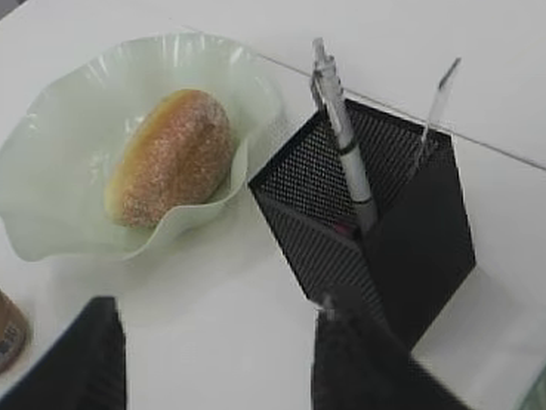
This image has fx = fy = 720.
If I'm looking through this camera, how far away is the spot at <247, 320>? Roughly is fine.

About 443 mm.

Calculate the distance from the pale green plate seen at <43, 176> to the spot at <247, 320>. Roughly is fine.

About 210 mm.

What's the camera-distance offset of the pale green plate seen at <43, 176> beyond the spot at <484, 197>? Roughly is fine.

It's 98 mm deeper.

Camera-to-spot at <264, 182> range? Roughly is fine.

Looks like 370 mm.

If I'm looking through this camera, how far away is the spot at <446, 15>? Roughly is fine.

Looks like 562 mm.

